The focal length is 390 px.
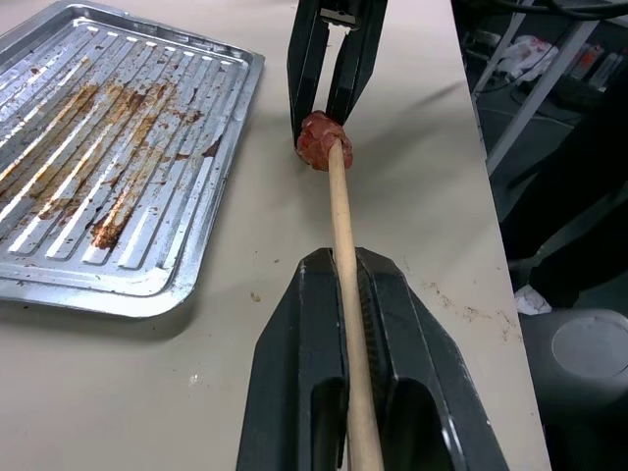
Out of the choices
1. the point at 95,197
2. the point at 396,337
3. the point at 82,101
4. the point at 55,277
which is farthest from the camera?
the point at 82,101

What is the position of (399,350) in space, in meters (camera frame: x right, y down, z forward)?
(0.015, 0.019, 0.064)

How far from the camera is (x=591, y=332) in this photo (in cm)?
31.4

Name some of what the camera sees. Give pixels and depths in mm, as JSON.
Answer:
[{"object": "wooden skewer", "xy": [340, 216], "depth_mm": 124}]

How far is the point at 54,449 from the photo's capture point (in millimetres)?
99

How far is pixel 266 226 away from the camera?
16.7 cm

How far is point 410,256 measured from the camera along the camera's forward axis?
171mm

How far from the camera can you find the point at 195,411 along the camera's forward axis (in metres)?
0.112

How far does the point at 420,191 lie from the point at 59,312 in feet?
0.553

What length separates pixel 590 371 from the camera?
0.298 meters

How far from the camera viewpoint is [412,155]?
9.06 inches

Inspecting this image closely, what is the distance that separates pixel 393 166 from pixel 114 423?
17.6cm

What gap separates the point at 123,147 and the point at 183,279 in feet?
0.286

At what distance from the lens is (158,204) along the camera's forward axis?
0.529 feet

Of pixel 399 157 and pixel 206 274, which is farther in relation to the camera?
pixel 399 157

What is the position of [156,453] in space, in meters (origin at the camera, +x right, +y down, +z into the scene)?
(-0.041, 0.057, 0.102)

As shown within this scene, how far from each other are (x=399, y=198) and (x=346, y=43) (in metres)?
0.078

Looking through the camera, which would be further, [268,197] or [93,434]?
[268,197]
